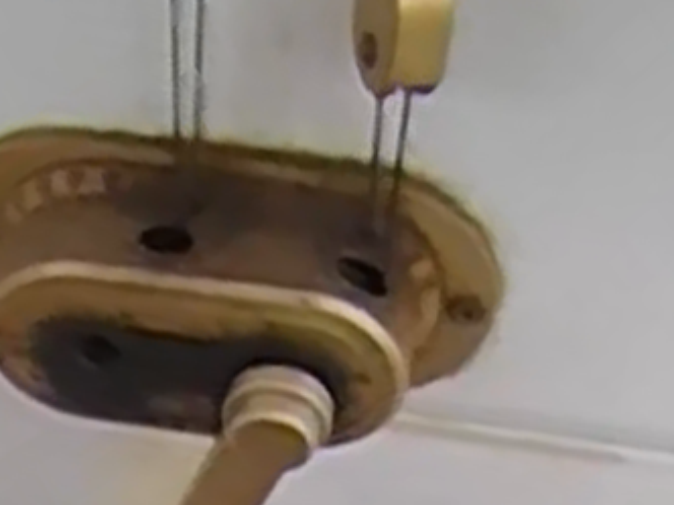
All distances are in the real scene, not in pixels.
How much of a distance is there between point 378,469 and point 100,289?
0.11 meters

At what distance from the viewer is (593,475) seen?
439mm

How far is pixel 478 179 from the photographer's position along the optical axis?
383 mm

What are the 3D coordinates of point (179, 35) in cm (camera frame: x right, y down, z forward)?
(-3.4, -4.7, 35.0)

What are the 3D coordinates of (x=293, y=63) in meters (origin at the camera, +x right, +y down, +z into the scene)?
(-0.010, -0.043, 0.369)

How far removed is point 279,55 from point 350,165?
0.03 metres

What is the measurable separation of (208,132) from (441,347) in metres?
0.08

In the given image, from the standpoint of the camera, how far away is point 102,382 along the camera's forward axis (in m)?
0.39

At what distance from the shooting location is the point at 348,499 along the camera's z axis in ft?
1.47

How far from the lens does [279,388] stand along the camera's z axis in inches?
14.13

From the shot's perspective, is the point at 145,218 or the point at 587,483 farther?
the point at 587,483

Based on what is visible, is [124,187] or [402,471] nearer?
[124,187]

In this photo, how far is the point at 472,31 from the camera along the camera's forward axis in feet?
1.19

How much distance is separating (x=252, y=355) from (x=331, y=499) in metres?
0.09

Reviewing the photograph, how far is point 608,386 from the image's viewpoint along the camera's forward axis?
1.385 feet

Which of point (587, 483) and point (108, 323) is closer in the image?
point (108, 323)

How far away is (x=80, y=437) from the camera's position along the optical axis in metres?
0.45

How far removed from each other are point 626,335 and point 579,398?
2.3cm

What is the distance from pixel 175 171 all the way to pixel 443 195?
0.06 metres

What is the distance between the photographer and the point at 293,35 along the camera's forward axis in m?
0.36

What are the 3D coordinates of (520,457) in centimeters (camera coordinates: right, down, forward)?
(5.0, 5.5, 43.7)
